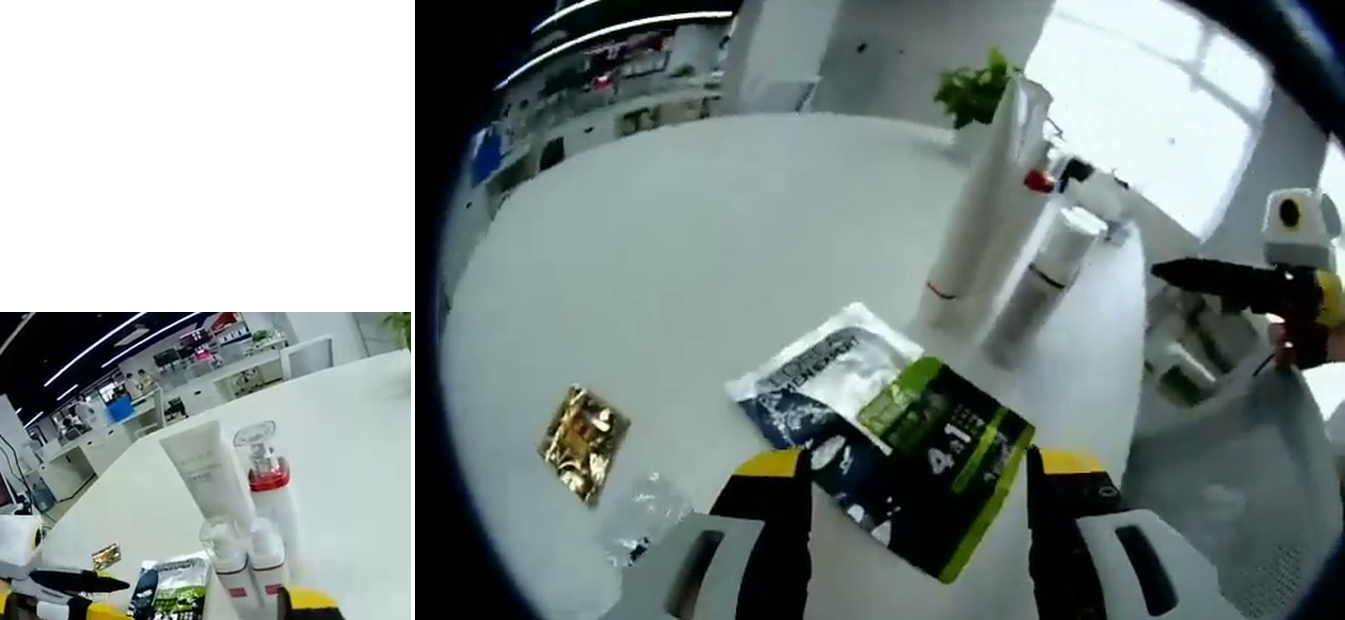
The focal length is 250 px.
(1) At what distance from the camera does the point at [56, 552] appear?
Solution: 20.5in
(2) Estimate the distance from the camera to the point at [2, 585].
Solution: 6.5in
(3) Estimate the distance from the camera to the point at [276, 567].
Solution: 7.0in
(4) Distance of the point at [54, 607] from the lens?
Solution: 6.6in
